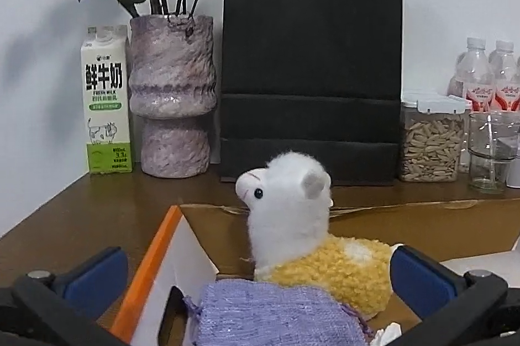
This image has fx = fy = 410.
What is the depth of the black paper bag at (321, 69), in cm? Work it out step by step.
Physical span ≈ 25.2 cm
Edges: (222, 67), (400, 71)
Span in pixels = √((400 − 222)² + (71 − 67)²) = 178 px
Depth = focal length × physical span ÷ span in pixels = 410 × 25.2 ÷ 178 = 58.0 cm
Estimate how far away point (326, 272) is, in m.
0.270
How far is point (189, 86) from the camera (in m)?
0.578
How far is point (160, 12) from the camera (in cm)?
55.8
